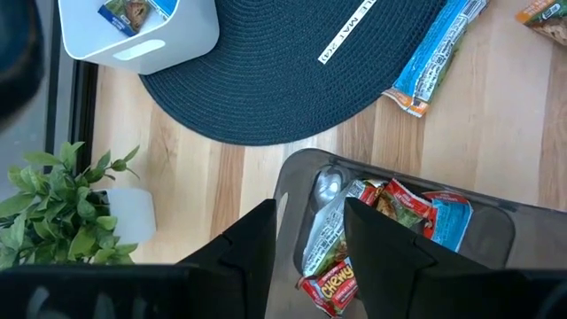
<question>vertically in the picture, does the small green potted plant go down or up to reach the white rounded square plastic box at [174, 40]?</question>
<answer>Up</answer>
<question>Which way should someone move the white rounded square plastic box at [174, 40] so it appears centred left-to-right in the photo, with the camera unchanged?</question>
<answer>Right</answer>
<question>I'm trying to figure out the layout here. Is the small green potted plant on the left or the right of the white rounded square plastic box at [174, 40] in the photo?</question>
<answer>Left</answer>
